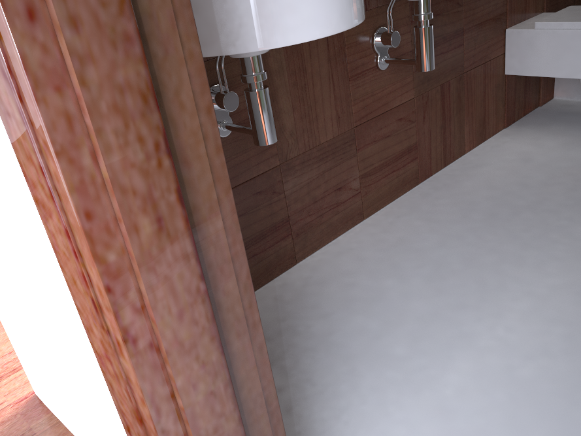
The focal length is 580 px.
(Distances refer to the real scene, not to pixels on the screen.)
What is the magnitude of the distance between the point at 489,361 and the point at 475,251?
46 centimetres

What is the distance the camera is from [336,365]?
4.25 feet

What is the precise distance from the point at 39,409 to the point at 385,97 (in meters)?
1.30

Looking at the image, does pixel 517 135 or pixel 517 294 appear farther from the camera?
pixel 517 135

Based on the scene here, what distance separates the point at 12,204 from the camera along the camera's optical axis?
2.59 feet

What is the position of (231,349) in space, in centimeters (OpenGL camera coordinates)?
(-7, -15, -66)

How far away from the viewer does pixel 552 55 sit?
217cm

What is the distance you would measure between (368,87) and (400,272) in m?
0.58

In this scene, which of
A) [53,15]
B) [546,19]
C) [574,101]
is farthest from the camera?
[574,101]

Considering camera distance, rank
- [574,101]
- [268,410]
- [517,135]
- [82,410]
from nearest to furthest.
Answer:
[268,410] → [82,410] → [517,135] → [574,101]

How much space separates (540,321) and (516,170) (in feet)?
2.90

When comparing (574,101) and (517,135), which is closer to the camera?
(517,135)

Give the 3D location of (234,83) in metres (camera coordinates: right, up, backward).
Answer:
(-0.13, 0.32, -1.40)

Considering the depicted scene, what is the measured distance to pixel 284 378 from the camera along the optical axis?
128cm

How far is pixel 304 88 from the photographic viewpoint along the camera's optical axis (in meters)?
1.57

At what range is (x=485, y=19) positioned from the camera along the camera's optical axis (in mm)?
2141

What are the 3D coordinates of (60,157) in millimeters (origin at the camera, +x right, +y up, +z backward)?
(-178, 47, -455)

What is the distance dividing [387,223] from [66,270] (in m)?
1.41

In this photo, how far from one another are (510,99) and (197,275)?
7.17 ft

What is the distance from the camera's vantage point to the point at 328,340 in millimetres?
1374

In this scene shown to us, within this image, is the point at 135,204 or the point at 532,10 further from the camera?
the point at 532,10

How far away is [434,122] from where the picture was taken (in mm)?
2058

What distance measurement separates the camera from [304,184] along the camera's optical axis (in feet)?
5.44
